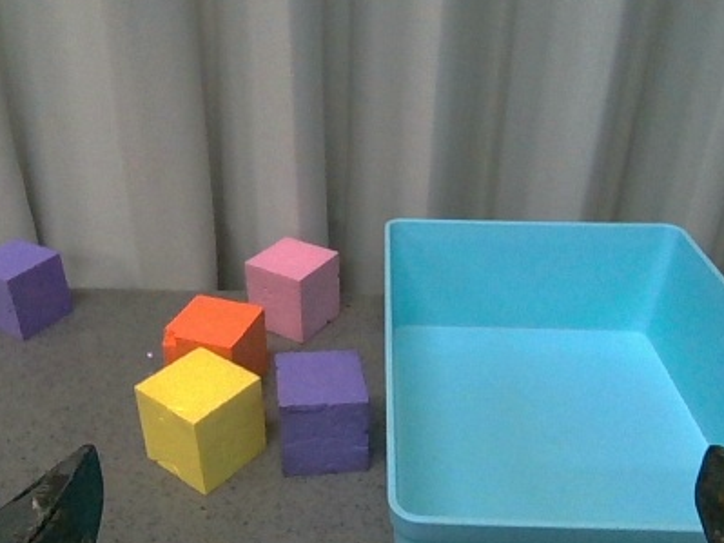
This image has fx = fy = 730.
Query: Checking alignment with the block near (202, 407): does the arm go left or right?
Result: Left.
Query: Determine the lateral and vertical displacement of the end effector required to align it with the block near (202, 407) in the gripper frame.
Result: 8.6 centimetres to the left, 21.4 centimetres down.
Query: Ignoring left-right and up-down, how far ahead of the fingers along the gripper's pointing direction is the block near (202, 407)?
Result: 28.3 centimetres.
